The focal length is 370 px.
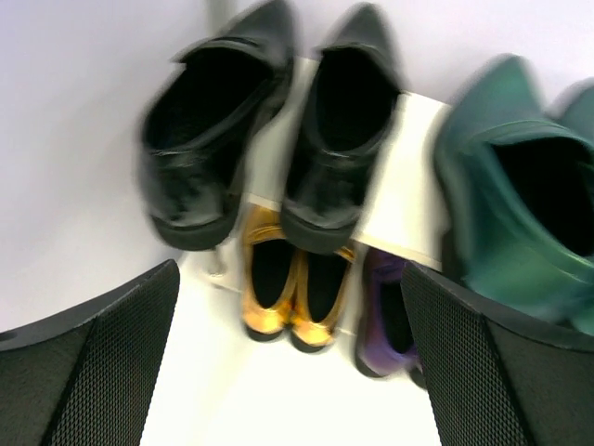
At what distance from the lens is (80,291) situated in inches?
17.19

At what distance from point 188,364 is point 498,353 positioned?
0.565m

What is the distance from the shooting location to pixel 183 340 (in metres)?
0.584

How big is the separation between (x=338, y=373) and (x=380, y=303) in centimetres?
16.2

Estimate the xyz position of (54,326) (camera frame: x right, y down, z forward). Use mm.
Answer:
(-56, 23, 83)

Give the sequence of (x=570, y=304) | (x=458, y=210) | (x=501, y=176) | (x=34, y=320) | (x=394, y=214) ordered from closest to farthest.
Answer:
1. (x=570, y=304)
2. (x=501, y=176)
3. (x=458, y=210)
4. (x=394, y=214)
5. (x=34, y=320)

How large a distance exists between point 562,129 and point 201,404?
1.812 feet

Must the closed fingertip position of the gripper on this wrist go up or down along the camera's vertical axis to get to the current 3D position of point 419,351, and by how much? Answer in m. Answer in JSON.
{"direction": "down", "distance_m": 0.027}

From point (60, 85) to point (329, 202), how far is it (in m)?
0.254

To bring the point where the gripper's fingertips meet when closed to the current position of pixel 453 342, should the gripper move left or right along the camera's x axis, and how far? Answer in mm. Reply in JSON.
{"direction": "right", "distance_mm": 47}

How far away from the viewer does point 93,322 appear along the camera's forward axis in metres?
0.087

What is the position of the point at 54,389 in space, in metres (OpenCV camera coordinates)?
(-0.049, 0.033, 0.072)

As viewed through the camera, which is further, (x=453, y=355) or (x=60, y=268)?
(x=60, y=268)

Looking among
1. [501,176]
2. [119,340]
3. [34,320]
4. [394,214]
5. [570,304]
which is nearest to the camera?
[119,340]

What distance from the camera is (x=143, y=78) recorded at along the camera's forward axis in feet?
1.337

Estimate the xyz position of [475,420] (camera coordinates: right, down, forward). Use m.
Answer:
(0.045, 0.049, 0.090)

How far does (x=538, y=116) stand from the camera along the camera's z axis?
31.0 cm

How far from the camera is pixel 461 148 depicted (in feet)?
1.001

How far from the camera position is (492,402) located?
83mm

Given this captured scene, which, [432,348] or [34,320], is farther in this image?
[34,320]

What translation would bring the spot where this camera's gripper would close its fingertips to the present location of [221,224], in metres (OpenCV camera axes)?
(-0.053, -0.019, 0.121)

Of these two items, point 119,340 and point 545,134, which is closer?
point 119,340

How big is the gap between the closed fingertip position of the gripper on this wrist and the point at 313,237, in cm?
13.2

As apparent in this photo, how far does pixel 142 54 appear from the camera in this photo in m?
0.390

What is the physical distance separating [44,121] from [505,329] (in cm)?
36.3

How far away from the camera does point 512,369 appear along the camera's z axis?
0.245ft

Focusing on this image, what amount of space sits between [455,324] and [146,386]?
9.7 cm
